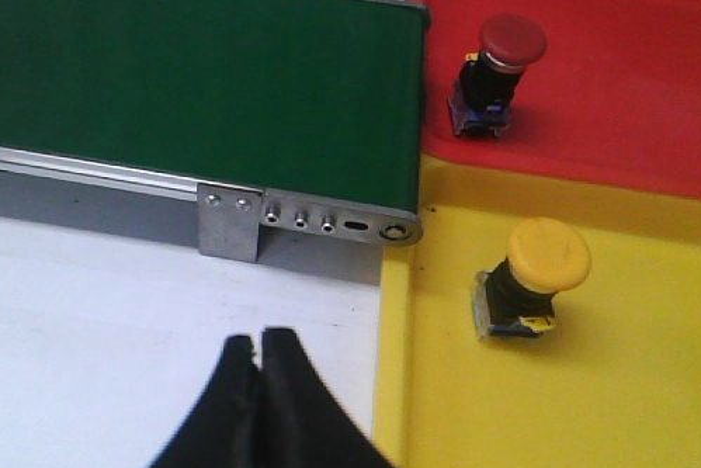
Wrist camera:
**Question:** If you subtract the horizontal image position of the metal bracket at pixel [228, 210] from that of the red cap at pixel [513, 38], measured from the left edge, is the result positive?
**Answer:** yes

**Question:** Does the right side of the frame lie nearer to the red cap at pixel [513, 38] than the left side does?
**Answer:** yes

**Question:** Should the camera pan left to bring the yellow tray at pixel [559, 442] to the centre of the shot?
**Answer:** no

